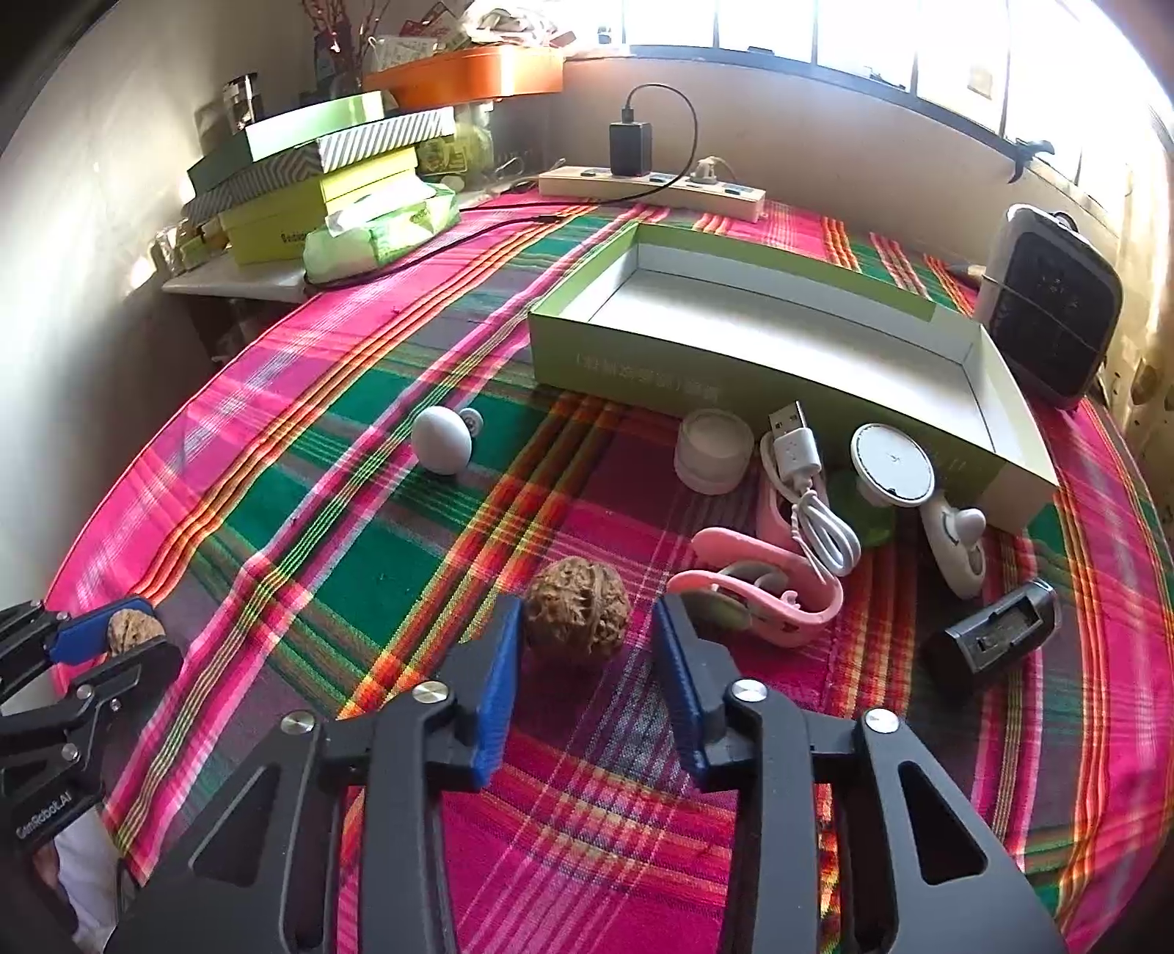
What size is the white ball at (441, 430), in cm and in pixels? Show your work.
Actual size: about 2.5 cm
Edge pixels: (441, 406), (441, 474)
Size in pixels = 474 - 406 = 68 px
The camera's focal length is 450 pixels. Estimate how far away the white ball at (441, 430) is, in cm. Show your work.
Depth = focal length * actual size / size in pixels = 450 * 2.5 / 68 = 16.5 cm
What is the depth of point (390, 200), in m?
0.311
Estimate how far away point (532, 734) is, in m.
0.107
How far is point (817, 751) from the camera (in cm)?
6.3
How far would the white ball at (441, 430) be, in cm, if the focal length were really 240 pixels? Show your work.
Depth = focal length * actual size / size in pixels = 240 * 2.5 / 68 = 8.8 cm
